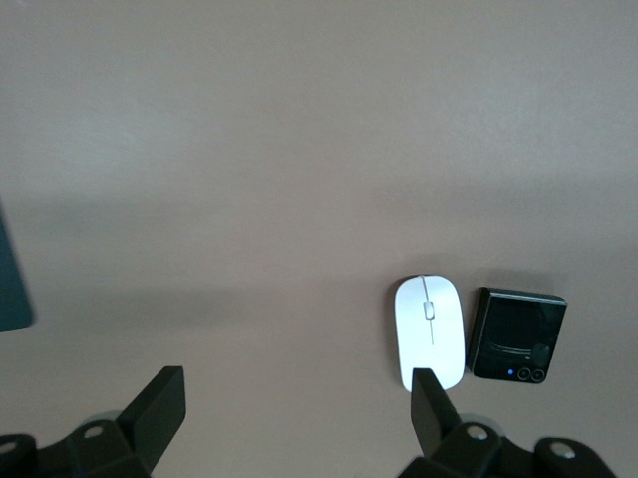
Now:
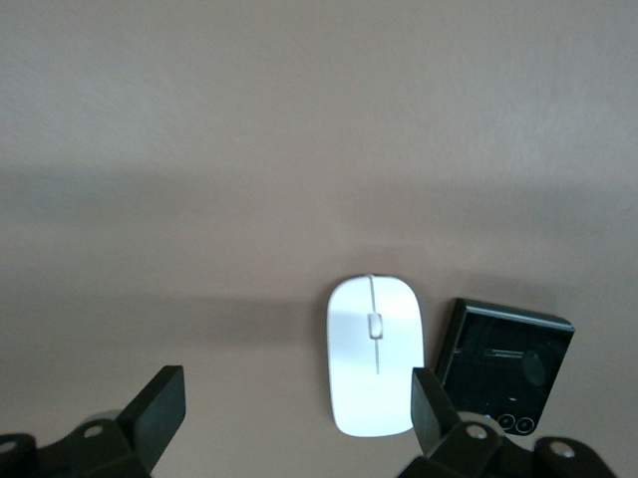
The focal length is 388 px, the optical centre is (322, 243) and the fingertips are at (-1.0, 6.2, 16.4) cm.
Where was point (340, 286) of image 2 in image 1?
[401, 284]
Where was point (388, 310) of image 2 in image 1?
[437, 298]
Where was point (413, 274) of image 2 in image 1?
[450, 272]
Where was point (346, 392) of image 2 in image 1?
[411, 359]
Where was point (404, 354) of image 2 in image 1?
[450, 328]
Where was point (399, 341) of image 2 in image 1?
[446, 319]
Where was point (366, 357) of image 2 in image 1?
[424, 332]
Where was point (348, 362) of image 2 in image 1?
[411, 336]
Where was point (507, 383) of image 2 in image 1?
[523, 346]
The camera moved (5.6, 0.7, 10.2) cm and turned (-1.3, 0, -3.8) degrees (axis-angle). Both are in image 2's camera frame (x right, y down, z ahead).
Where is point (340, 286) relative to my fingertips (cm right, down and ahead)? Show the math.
Same point in image 1: (401, 284)
Lens distortion: small
With the camera's turn undone = (401, 284) rotated by (1.3, 0, 3.8) degrees = (398, 280)
Disparity in x = 398 - 340 = 58 px
Pixels from centre = 398 - 322 = 76 px
Depth = (focal length * move right - pixels from centre * move ahead) / disparity = (388 * 5.6 - 76 * 10.2) / 58 = (2172.8 - 775.2) / 58 = 1397.6 / 58 = 24.1 cm
Right of the camera = (x - centre x) * depth / focal length = (340 - 322) * 24.1 / 388 = 1.1 cm
Down from the camera = (y - centre y) * depth / focal length = (286 - 243) * 24.1 / 388 = 2.7 cm
Offset = (right, down, depth) - fingertips = (1.1, 2.7, 24.1) - (-1.0, 6.2, 16.4) = (2.1, -3.5, 7.7) cm
If I closed now, would that point be between the fingertips? no
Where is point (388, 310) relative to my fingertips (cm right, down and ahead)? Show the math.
Same point in image 1: (437, 298)
Lens distortion: small
With the camera's turn undone = (437, 298) rotated by (1.3, 0, 3.8) degrees = (433, 297)
Disparity in x = 433 - 388 = 45 px
Pixels from centre = 433 - 322 = 111 px
Depth = (focal length * move right - pixels from centre * move ahead) / disparity = (388 * 5.6 - 111 * 10.2) / 45 = (2172.8 - 1132.2) / 45 = 1040.6 / 45 = 23.1 cm
Right of the camera = (x - centre x) * depth / focal length = (388 - 322) * 23.1 / 388 = 3.9 cm
Down from the camera = (y - centre y) * depth / focal length = (310 - 243) * 23.1 / 388 = 4.0 cm
Offset = (right, down, depth) - fingertips = (3.9, 4.0, 23.1) - (-1.0, 6.2, 16.4) = (4.9, -2.2, 6.7) cm
If I closed now, would that point be between the fingertips? no
